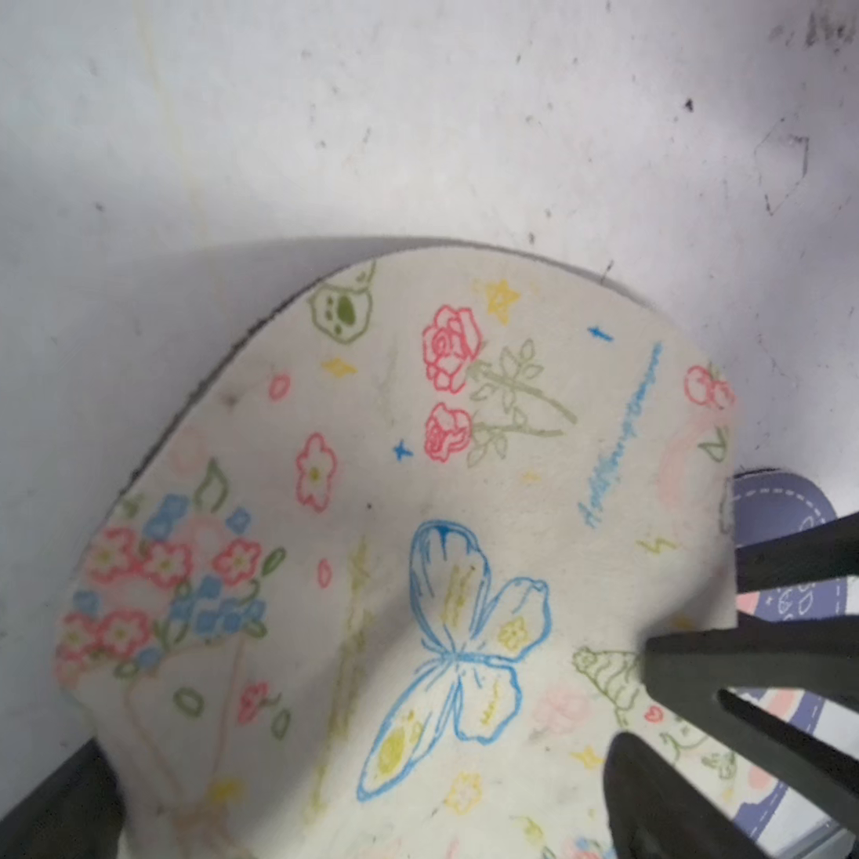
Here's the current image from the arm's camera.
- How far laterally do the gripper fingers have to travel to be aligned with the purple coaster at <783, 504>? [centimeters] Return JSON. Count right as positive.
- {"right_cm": 13.5}
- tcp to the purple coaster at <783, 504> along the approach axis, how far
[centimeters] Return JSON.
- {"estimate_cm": 8.7}
